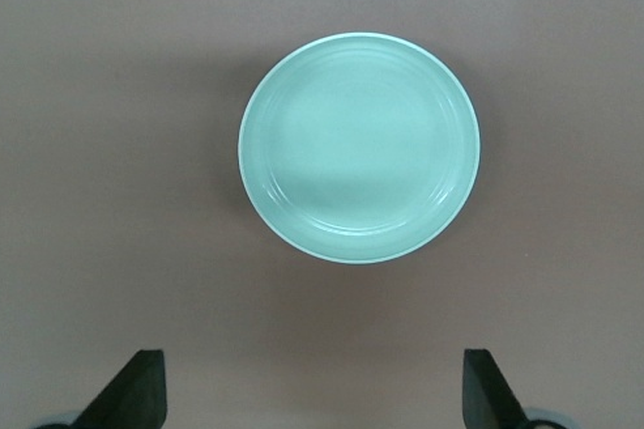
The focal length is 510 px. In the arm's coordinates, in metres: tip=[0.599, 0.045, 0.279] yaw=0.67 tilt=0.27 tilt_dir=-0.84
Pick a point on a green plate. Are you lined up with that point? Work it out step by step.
Green plate: pixel (359, 134)
Where the gripper would land: (328, 125)
Error right in the image ≈ 0.027 m
Error up in the image ≈ -0.008 m
Image right, in the arm's axes = (cos(yaw), sin(yaw)) = (cos(0.67), sin(0.67)) = (0.784, 0.621)
Image up, in the arm's axes = (-sin(yaw), cos(yaw)) = (-0.621, 0.784)
Move = error right * image right + error up * image up = 0.027 * (0.784, 0.621) + (-0.008) * (-0.621, 0.784) = (0.026, 0.010) m
Target = tip + move = (0.599, 0.045) + (0.026, 0.010) = (0.625, 0.055) m
Length of the move = sqrt(0.026^2 + 0.010^2) = 0.028 m
Lined up (within 0.02 m)? 0.028 >= 0.02, so no
